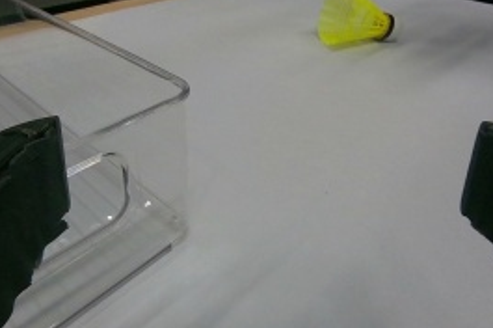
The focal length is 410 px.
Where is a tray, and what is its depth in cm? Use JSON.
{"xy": [140, 71], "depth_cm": 17.2}
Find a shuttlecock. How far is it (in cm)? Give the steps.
Pixel: (352, 15)
Edges: (320, 14), (391, 14)
Size in the image = 391 - 320 = 71 px
Real size ≈ 7.3 cm
Depth = focal length * real size / size in the image = 410 * 7.3 / 71 = 42.2 cm
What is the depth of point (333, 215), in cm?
20.9
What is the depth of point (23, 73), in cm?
28.4
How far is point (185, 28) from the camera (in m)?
0.431
